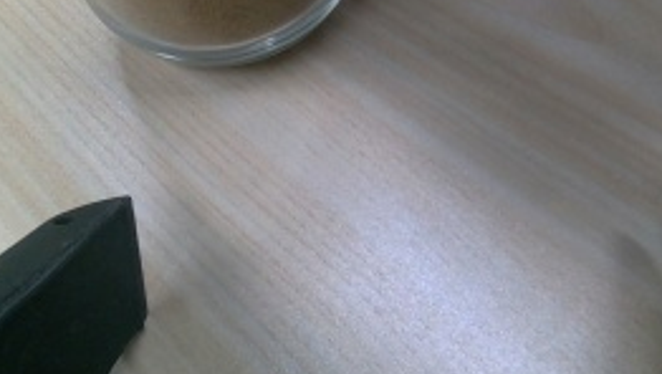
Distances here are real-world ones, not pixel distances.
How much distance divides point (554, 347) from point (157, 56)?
134 mm

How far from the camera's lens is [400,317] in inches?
5.10

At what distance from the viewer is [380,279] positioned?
13.4 centimetres

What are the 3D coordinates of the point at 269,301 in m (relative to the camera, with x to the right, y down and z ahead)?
(-0.015, 0.028, 0.133)

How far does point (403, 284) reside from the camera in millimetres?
133

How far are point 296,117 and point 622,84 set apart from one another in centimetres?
9.3

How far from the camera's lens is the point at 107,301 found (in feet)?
0.29

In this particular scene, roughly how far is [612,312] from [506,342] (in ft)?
0.09

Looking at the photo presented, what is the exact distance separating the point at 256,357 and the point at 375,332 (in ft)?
0.09

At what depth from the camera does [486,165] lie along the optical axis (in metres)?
0.14

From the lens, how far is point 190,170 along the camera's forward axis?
0.15m

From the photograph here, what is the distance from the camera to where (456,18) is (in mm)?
164

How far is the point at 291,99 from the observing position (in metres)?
0.16

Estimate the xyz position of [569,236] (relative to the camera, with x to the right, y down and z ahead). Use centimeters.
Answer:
(6.0, 1.2, 13.5)

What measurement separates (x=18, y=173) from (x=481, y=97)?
0.422ft

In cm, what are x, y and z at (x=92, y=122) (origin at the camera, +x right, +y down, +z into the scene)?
(-6.7, -1.8, 15.7)

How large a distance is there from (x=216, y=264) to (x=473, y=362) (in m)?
0.07

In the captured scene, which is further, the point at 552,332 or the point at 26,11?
the point at 26,11

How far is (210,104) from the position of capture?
15.7cm
